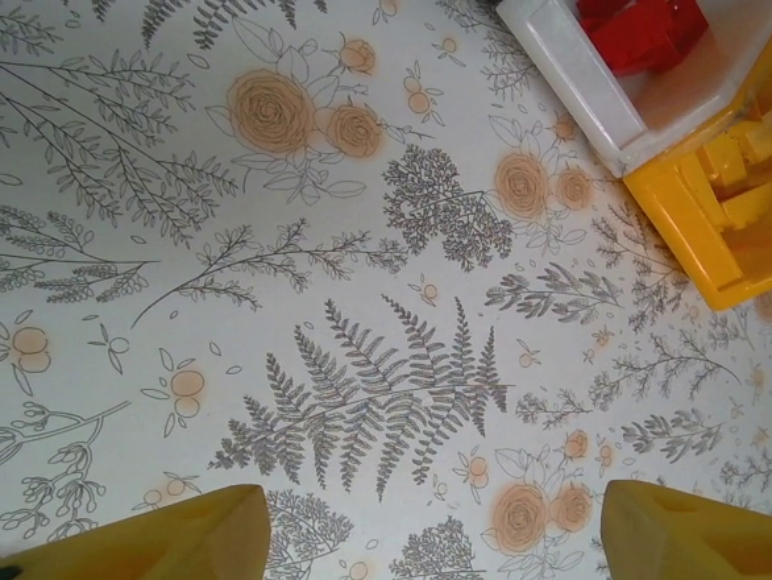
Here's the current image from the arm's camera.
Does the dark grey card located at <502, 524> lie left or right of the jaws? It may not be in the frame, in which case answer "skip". skip
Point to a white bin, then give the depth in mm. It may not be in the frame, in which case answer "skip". <564, 59>, 279 mm
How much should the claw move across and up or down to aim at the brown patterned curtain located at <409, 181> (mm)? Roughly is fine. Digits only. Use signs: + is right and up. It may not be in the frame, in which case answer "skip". skip
